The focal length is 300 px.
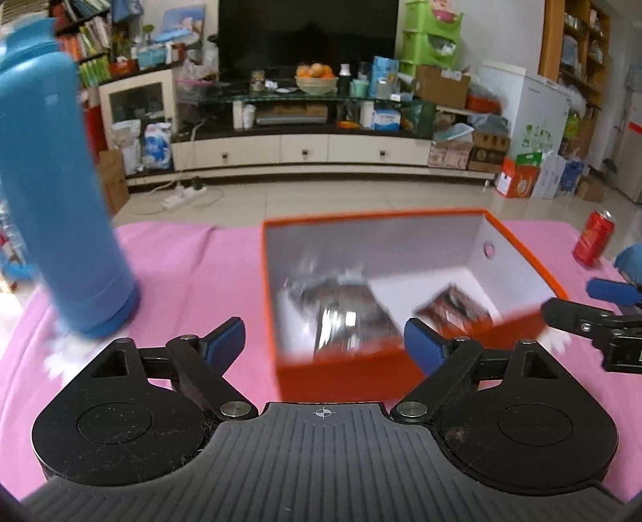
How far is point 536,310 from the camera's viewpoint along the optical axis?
0.206 meters

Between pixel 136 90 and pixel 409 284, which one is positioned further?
pixel 136 90

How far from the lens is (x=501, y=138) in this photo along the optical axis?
1475 millimetres

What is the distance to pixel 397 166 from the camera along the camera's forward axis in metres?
1.539

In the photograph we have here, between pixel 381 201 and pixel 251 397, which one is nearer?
pixel 251 397

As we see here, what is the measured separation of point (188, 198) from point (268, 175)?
0.450 meters

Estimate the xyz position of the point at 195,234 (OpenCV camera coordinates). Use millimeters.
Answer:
(-207, -30, 442)

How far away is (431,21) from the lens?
1.320 metres

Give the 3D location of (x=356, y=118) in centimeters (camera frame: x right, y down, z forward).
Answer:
(15.5, -71.5, 147.5)

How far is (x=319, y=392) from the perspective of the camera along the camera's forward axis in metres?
0.202

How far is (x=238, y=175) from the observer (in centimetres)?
145.4

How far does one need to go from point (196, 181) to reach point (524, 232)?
1.386 m

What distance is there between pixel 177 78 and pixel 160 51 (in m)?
0.194

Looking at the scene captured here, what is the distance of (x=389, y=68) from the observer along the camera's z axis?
1330 millimetres

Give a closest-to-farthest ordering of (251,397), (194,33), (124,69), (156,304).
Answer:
1. (251,397)
2. (156,304)
3. (124,69)
4. (194,33)

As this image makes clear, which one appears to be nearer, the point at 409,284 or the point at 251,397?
the point at 251,397

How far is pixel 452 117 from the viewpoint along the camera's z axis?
4.913 feet

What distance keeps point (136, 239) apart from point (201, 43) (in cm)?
166.5

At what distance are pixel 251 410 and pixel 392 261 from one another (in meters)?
0.316

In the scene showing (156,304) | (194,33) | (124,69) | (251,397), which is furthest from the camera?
(194,33)

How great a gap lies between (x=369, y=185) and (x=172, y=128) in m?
1.099

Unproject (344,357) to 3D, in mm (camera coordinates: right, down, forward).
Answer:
(11, 64, 176)

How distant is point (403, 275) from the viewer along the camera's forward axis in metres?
0.379
